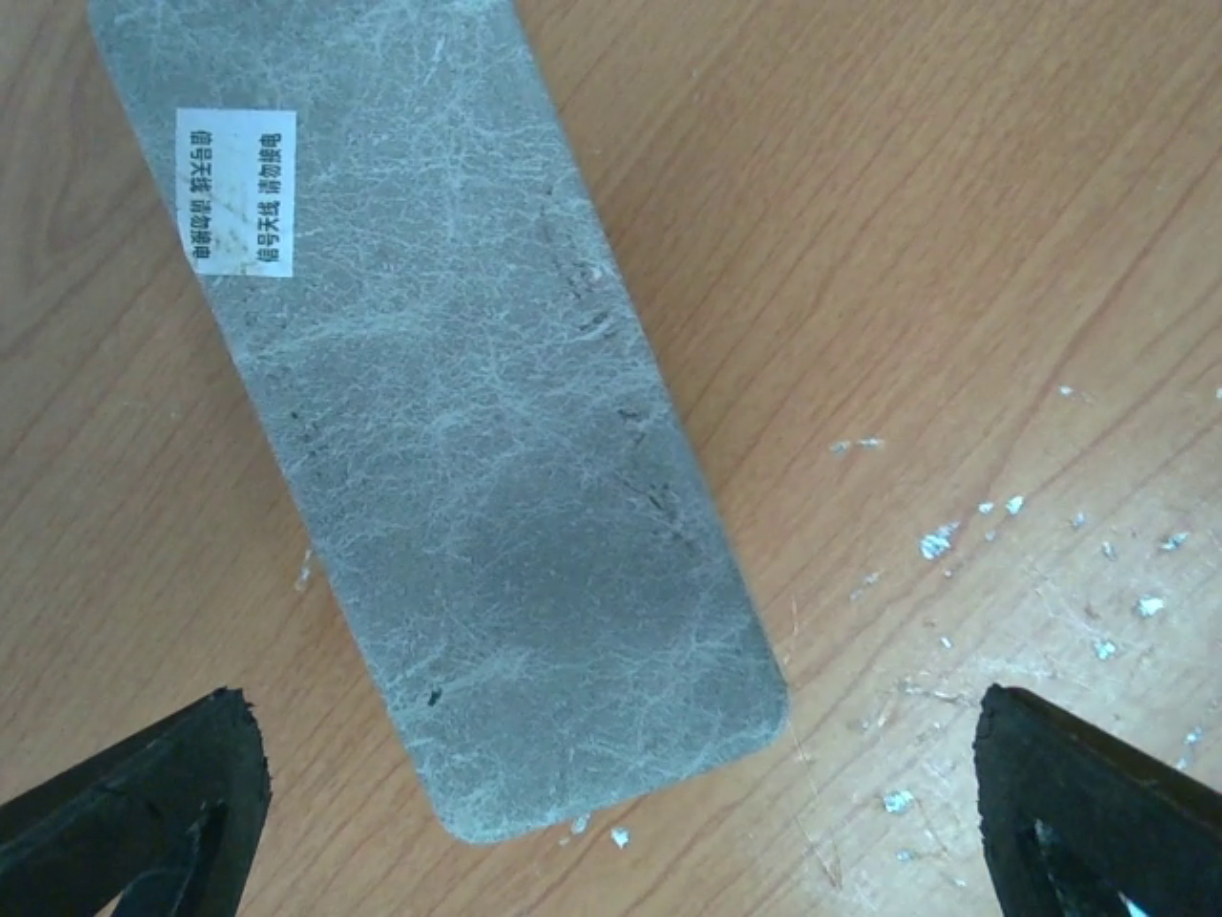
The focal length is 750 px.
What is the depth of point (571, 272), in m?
0.117
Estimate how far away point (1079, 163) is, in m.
0.140
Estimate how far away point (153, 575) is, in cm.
16.6
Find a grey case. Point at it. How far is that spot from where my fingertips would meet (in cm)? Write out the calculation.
Where the fingertips would meet: at (615, 734), depth ≈ 9.5 cm
Grey case: at (447, 367), depth ≈ 12.0 cm
Forward = object depth - fingertip depth = 12.0 - 9.5 = 2.5 cm
Right of the fingertips ≈ -2.6 cm
Down from the fingertips ≈ -5.0 cm
Total distance = √(forward² + right² + down²) = √(2.5² + (-2.6)² + (-5.0)²) = 6.2 cm
